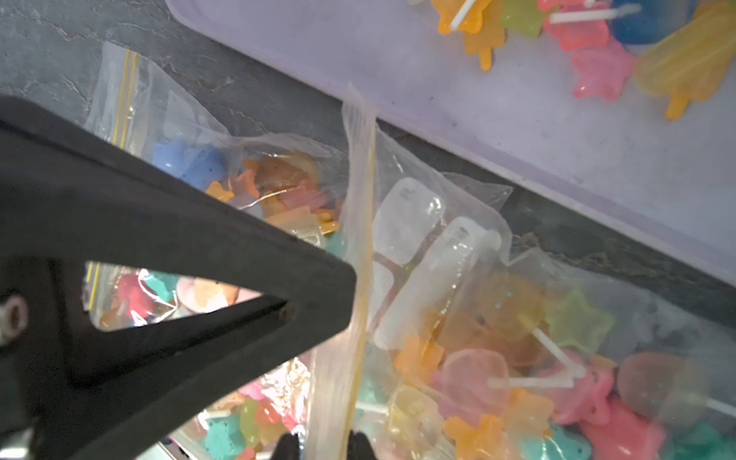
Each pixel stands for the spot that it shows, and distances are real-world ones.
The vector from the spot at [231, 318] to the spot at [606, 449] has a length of 13 centimeters.
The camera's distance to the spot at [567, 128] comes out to 15 centimeters.
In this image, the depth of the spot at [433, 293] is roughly 14 centimeters.
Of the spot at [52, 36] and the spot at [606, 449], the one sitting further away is the spot at [52, 36].
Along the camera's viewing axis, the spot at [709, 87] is 14 centimeters out.
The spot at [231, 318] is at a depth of 8 centimeters.
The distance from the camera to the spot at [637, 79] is 15 centimeters.
